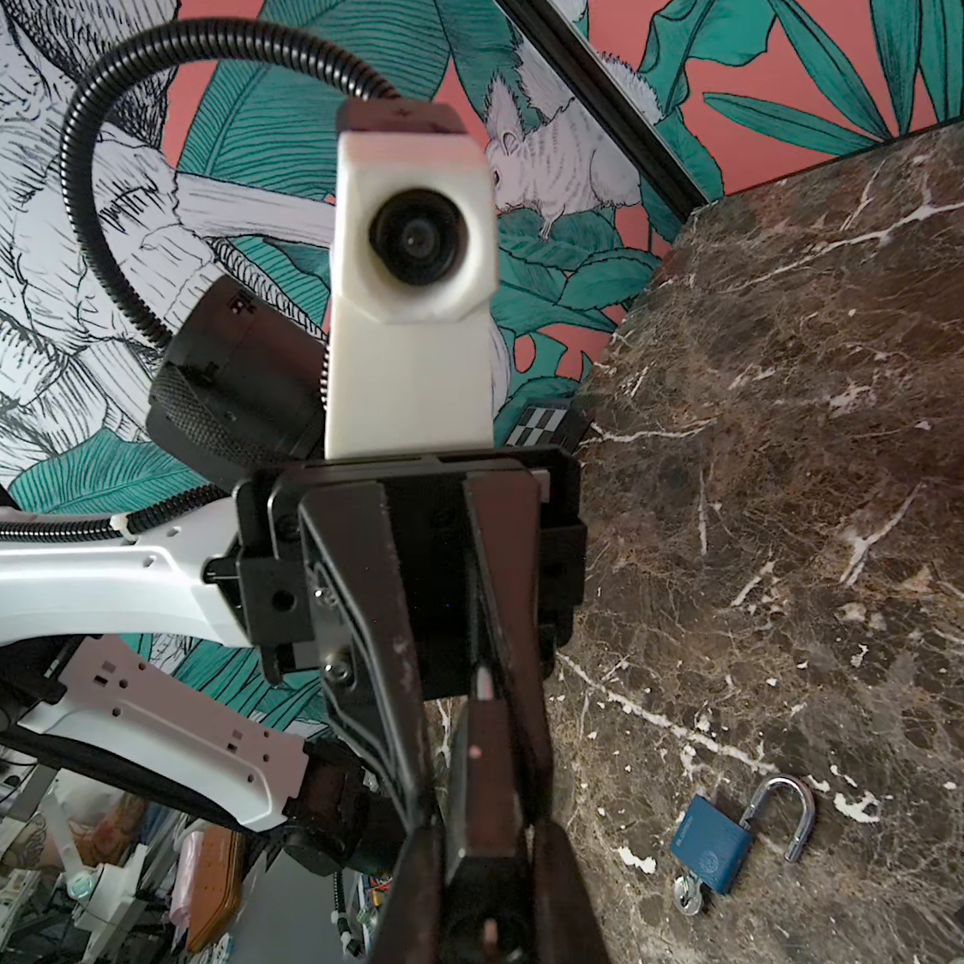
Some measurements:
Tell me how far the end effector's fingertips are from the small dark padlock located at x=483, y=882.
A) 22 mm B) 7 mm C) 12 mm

A

